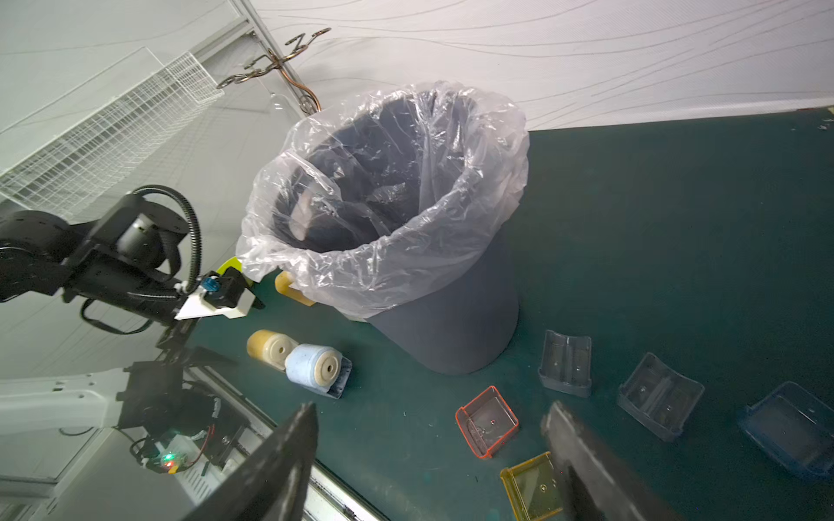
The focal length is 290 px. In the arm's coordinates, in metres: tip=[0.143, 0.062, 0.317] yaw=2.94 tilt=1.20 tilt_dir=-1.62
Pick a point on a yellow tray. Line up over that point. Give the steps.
Yellow tray: at (530, 492)
Spot straight below the gripper: (534, 494)
Offset right in the picture ~ -0.005 m
Offset up in the picture ~ 0.002 m
Picture right, in the arm's axes = (cos(yaw), sin(yaw)) = (cos(2.94), sin(2.94)) = (-0.980, 0.200)
Picture up, in the arm's axes = (-sin(yaw), cos(yaw)) = (-0.200, -0.980)
Move = offset right * picture right + offset up * picture up = -0.005 * (-0.980, 0.200) + 0.002 * (-0.200, -0.980) = (0.004, -0.003) m
Goal = tip + move = (0.143, 0.062) + (0.004, -0.003) = (0.147, 0.059) m
Distance to move = sqrt(0.004**2 + (-0.003)**2) = 0.005 m
Lined up to begin with (within 0.02 m)? 0.005 < 0.02, so yes
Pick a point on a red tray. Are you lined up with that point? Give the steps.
Red tray: at (487, 421)
Spot straight below the gripper: (534, 494)
Offset right in the picture ~ -0.044 m
Offset up in the picture ~ 0.070 m
Picture right, in the arm's axes = (cos(yaw), sin(yaw)) = (cos(2.94), sin(2.94)) = (-0.980, 0.200)
Picture up, in the arm's axes = (-sin(yaw), cos(yaw)) = (-0.200, -0.980)
Move = offset right * picture right + offset up * picture up = -0.044 * (-0.980, 0.200) + 0.070 * (-0.200, -0.980) = (0.029, -0.077) m
Goal = tip + move = (0.143, 0.062) + (0.029, -0.077) = (0.172, -0.015) m
Distance to move = sqrt(0.029**2 + (-0.077)**2) = 0.082 m
Lined up (within 0.02 m)? 0.082 >= 0.02, so no
